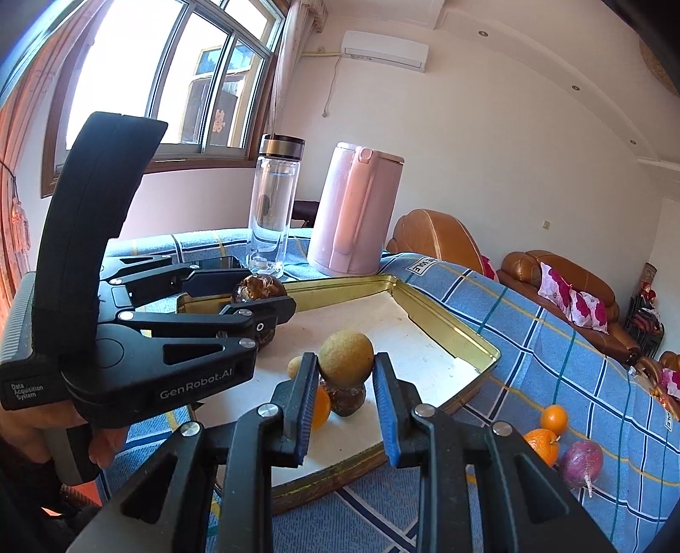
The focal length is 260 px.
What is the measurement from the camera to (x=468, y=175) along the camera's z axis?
82.55 inches

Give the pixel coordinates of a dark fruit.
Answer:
[348,397]

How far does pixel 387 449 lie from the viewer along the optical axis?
72mm

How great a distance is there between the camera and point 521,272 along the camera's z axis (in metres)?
2.03

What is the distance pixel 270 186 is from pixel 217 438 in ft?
1.10

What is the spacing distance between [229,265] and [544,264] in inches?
104.42

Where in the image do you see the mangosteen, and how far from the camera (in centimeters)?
[258, 288], 16.6 centimeters

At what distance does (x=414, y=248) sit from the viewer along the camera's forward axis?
1.53 m

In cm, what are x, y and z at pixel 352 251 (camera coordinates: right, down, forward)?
(1.6, -6.8, 42.4)

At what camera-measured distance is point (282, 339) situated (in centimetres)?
26.3

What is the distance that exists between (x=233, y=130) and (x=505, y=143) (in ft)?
8.27

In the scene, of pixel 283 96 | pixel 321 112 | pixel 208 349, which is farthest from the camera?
pixel 321 112

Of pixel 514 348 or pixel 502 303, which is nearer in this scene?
pixel 514 348

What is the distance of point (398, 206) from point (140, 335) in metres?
2.50

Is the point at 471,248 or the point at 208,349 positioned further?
the point at 471,248

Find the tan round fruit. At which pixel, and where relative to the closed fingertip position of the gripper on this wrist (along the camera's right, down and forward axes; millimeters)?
(345, 360), offset (0, -8, -21)

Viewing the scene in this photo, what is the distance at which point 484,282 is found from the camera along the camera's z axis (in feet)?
1.36

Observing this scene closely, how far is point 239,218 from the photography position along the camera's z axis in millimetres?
1983

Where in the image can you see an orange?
(320,406)

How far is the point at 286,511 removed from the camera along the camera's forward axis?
0.12 meters

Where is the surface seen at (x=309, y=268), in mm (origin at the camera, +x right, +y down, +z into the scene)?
(-60, -43, 458)
